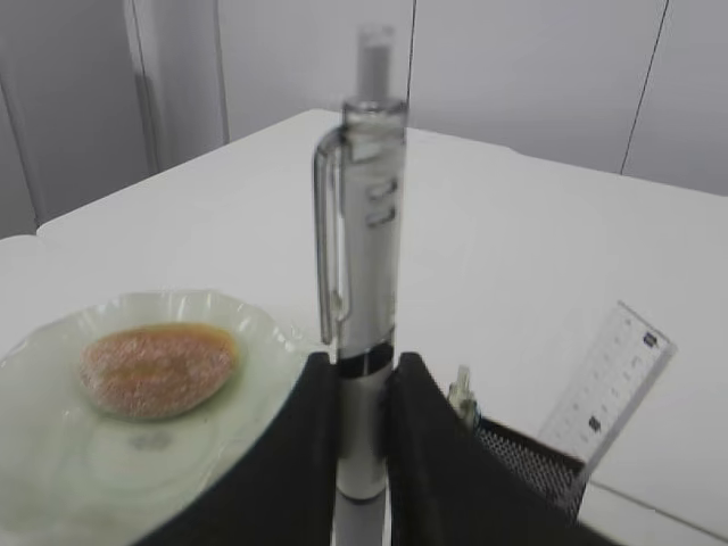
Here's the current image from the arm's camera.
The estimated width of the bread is 3 in.
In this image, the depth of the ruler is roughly 10 in.
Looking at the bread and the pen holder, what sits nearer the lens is the pen holder.
